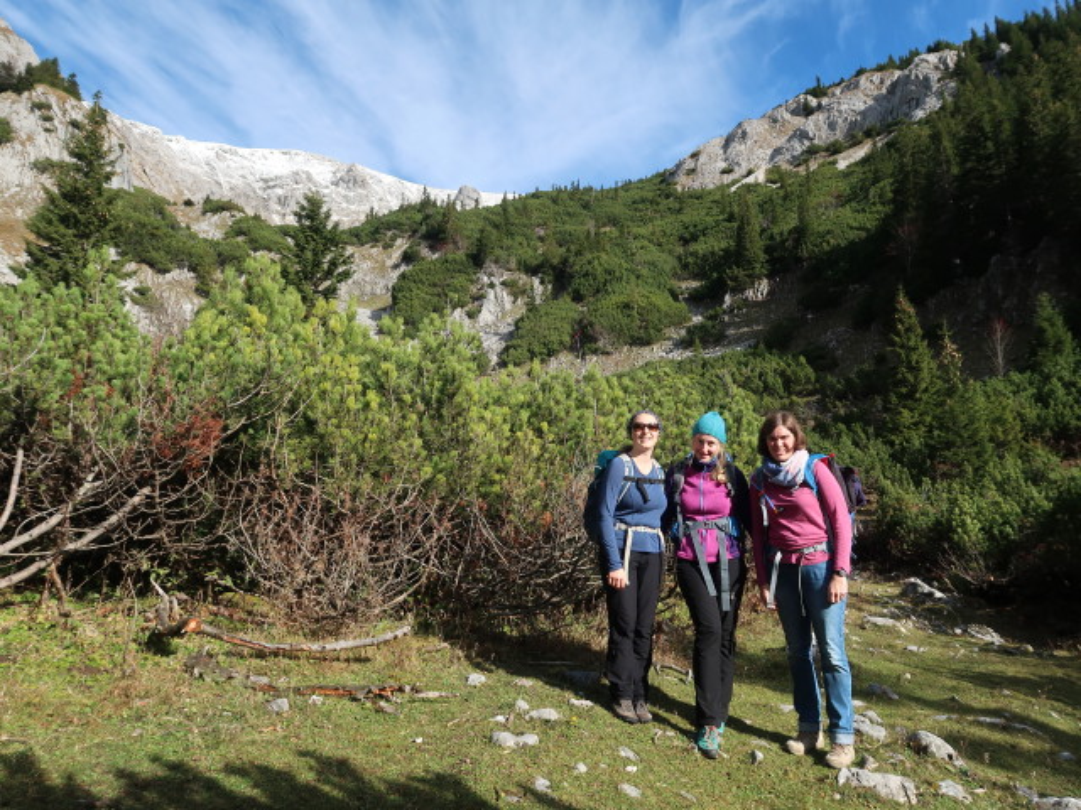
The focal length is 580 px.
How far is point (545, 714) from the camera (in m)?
3.660
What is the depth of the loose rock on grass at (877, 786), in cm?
299.4
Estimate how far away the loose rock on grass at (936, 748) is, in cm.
352.0
